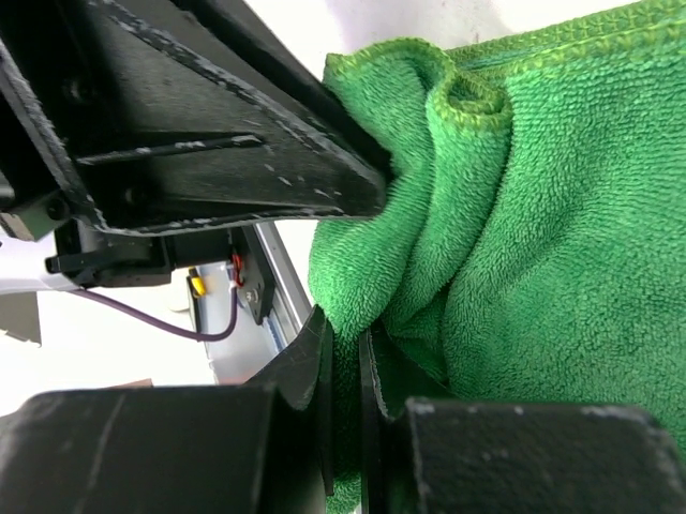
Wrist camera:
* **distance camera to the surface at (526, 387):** 11.1 cm
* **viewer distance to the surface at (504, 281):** 11.1 cm
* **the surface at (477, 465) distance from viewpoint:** 3.0 cm
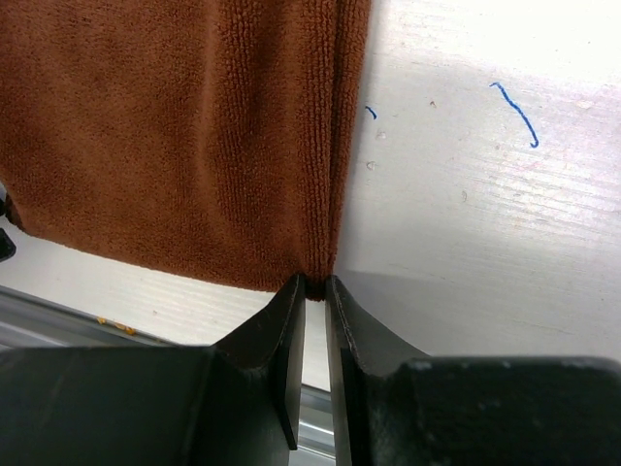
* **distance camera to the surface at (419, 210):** 13.7 cm
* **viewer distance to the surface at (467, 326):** 15.1 cm
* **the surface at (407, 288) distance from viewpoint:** 15.1 cm
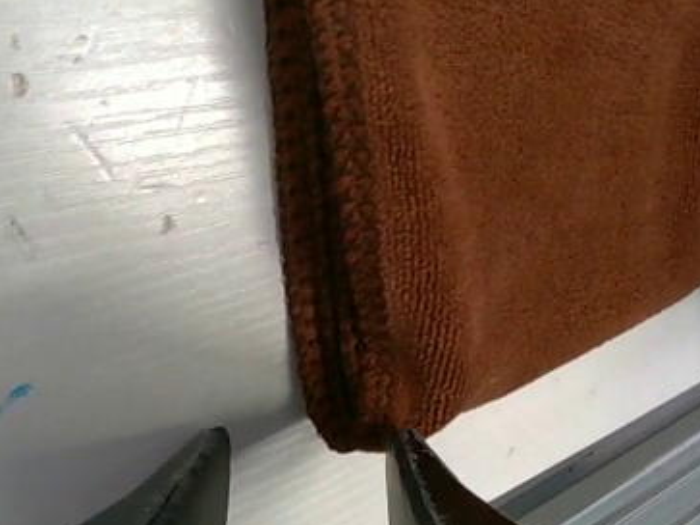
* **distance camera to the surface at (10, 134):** 10.9 cm
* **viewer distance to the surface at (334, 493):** 17.3 cm
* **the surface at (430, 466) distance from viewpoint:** 11.5 cm
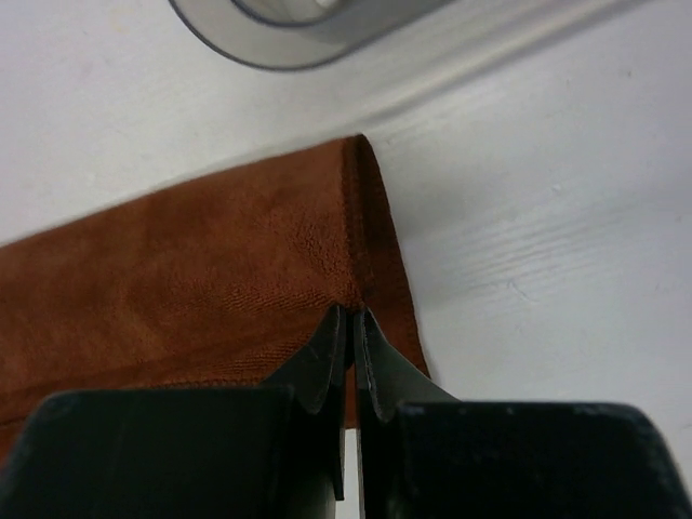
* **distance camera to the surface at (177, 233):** 20.7 cm
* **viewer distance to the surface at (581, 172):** 20.2 cm
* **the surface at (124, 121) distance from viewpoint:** 23.3 cm
